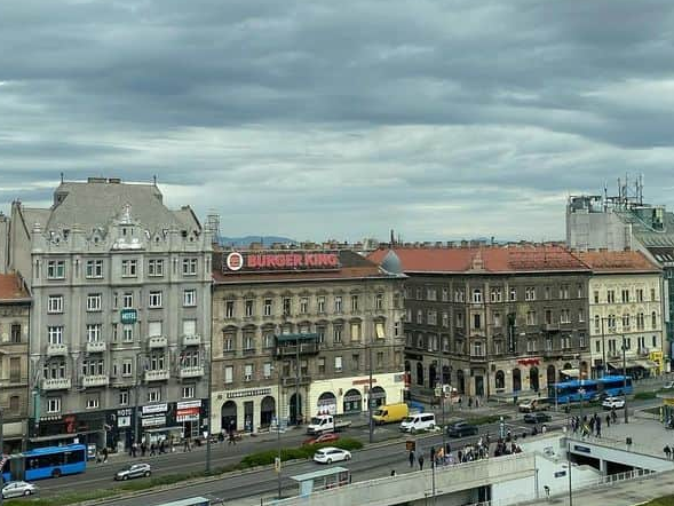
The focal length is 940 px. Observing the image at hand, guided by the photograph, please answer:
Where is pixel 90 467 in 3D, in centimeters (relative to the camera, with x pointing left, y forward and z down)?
(1959, 7590, 1705)

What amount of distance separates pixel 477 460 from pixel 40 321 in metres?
38.2

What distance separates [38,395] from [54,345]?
170 inches

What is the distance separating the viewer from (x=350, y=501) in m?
57.9

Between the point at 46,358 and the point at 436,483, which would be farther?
the point at 46,358

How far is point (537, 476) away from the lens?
66343mm

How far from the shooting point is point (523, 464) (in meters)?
66.0

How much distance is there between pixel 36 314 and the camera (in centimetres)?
7896

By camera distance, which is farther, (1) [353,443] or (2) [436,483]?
(1) [353,443]

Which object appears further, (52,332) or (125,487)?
(52,332)

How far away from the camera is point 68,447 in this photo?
7324 cm

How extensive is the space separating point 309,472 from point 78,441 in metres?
22.0

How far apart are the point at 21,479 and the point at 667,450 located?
47.1 m

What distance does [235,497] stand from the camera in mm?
61402

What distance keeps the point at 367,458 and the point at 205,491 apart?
15676 mm

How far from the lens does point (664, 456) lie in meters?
68.4

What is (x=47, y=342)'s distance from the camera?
7957 centimetres

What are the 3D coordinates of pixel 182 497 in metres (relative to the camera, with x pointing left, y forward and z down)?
(10.10, 62.39, 15.96)

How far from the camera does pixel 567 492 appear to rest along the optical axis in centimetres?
6309

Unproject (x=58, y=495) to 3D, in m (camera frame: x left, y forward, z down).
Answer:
(18.71, 64.25, 16.26)

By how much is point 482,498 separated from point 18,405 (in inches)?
1513
